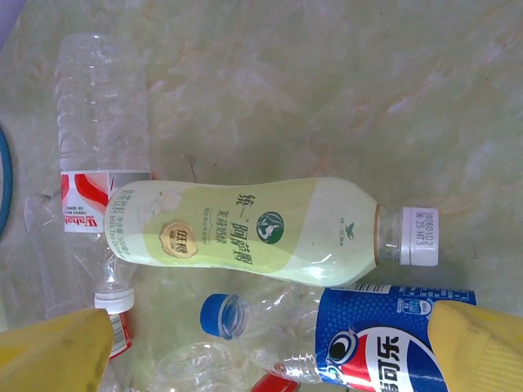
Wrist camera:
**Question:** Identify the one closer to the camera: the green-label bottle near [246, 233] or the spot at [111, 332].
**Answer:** the spot at [111, 332]

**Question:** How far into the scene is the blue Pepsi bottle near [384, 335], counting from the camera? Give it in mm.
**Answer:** 157 mm

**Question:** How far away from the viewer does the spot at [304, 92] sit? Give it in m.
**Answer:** 0.222 m

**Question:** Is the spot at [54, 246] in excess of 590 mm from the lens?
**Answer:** no

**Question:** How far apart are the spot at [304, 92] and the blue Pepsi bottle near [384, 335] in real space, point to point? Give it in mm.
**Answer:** 159 mm

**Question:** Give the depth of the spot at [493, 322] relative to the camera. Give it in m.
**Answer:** 0.074 m

